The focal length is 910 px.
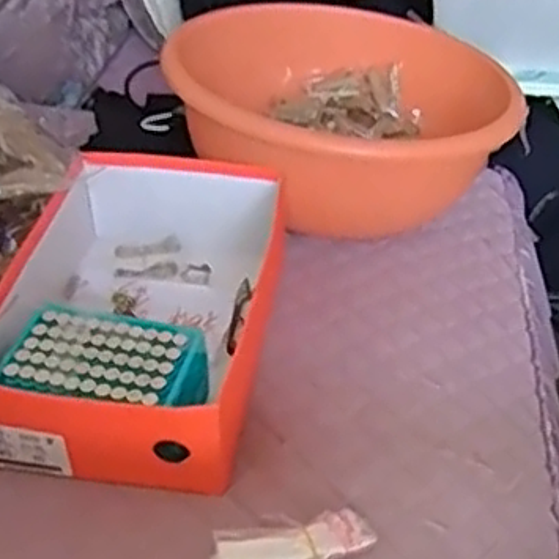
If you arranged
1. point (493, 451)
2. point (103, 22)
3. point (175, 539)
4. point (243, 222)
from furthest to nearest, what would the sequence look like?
point (103, 22) → point (243, 222) → point (493, 451) → point (175, 539)

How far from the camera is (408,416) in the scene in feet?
2.377

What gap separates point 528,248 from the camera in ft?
3.244

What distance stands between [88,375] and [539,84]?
0.702m

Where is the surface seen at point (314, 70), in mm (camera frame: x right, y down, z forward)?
(40, -240, 1046)

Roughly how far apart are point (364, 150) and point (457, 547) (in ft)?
1.152

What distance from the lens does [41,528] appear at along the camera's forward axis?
64.1cm

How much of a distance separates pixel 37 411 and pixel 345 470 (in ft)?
0.746

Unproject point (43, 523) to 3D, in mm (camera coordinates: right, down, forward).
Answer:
(-165, 171, 644)

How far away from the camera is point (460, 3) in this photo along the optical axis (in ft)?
3.543

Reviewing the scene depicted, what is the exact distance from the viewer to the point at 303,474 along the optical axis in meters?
0.675

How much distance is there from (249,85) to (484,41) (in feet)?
1.006

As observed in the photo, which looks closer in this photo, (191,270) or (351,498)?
(351,498)

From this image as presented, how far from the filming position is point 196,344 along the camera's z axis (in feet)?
2.247

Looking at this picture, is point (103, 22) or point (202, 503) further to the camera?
point (103, 22)

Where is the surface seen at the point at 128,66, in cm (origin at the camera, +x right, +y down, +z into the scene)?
(-20.9, -29.5, 128.2)

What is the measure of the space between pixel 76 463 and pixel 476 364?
346 mm

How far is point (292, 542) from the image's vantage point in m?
0.613

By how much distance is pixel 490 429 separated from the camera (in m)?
0.727

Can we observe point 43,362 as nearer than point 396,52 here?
Yes

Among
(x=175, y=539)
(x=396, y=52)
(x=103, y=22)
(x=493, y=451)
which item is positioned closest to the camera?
(x=175, y=539)

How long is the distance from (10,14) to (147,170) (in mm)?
440

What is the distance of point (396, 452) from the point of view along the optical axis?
0.694 meters
